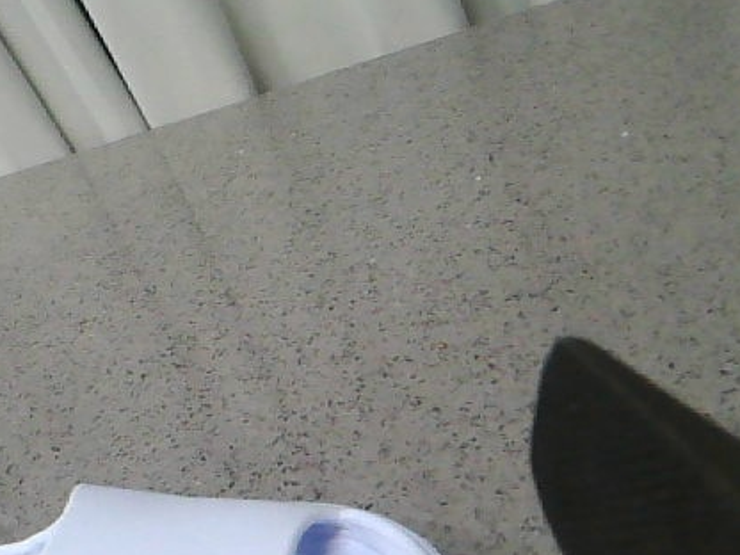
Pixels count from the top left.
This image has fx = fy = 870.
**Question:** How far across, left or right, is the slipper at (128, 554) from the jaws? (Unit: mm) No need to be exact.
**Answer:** 37 millimeters left, roughly.

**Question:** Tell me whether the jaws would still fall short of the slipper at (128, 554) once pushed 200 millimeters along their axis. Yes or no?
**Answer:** No.

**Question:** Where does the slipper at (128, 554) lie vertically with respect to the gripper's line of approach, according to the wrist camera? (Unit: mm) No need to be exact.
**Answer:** Roughly 124 millimeters down.

